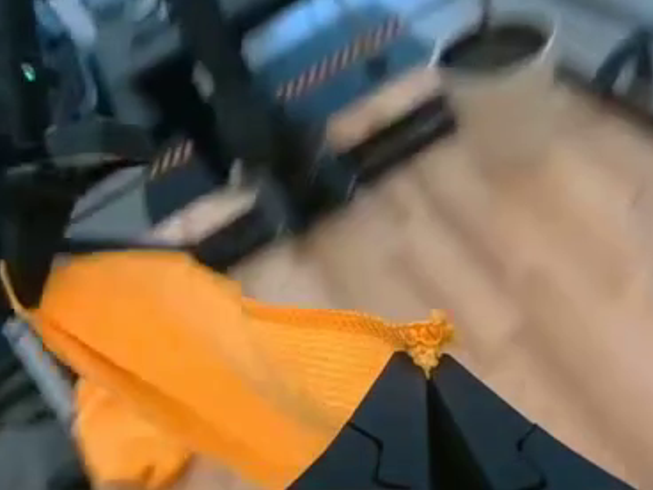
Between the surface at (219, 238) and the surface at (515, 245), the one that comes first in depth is the surface at (515, 245).
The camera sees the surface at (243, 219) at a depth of 0.80 metres.
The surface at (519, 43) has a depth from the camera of 0.66 metres.
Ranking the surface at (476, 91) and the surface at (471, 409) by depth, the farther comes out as the surface at (476, 91).
